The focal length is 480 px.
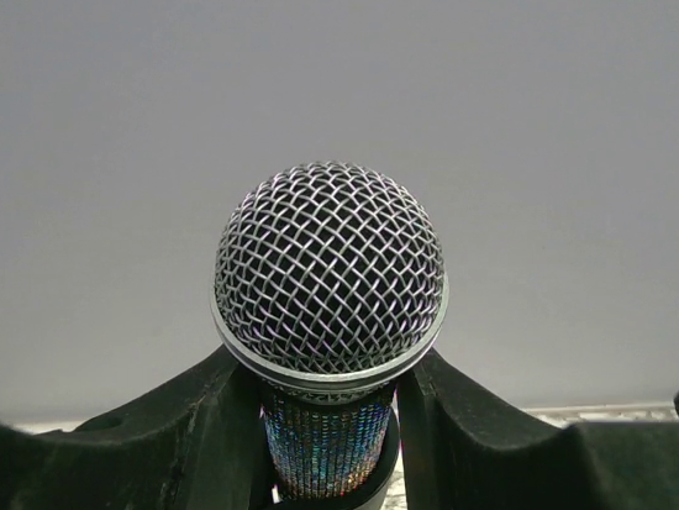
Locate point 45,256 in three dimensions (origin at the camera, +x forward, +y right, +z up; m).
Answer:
(0.353, -0.213, -0.001)

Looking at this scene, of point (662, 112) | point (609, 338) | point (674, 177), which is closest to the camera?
point (662, 112)

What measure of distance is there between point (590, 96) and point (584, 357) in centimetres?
40.3

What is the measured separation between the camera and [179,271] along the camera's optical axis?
0.392m

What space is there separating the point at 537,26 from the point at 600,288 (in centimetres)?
33.6

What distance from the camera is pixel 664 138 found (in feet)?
1.359

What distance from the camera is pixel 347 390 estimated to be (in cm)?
9.8

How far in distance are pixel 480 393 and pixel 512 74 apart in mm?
311

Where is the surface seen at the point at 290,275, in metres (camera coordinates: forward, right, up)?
(0.092, -0.009, -0.004)

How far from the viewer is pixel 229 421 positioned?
0.100 metres

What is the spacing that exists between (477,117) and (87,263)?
311 millimetres

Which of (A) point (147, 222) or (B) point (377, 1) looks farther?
(A) point (147, 222)

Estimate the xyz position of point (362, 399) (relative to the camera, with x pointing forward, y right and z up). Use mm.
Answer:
(112, 5, -34)

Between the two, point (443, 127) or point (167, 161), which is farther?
point (443, 127)

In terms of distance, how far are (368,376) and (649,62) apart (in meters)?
0.387

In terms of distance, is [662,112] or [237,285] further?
[662,112]

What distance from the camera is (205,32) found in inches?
11.11

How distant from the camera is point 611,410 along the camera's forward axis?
2.421 feet

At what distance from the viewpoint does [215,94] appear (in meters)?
0.306

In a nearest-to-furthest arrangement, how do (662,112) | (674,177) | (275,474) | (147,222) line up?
(275,474) < (147,222) < (662,112) < (674,177)

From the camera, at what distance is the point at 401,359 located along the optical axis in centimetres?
9.9

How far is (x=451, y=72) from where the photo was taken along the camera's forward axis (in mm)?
332

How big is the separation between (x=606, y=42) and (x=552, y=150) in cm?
8.5
